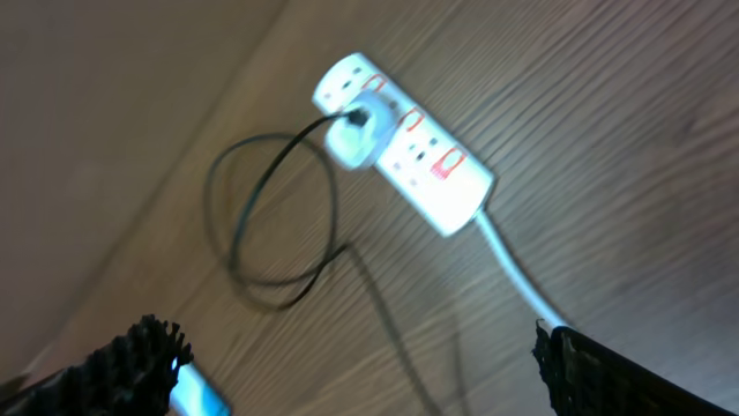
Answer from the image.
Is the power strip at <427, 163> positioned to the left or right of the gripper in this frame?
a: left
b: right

b: right

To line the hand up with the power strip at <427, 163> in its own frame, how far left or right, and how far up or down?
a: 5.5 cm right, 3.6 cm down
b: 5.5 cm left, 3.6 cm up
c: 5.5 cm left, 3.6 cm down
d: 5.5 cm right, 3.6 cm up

a: 5.5 cm right, 3.6 cm down

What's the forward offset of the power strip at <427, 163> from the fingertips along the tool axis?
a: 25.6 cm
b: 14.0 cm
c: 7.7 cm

a: 25.6 cm

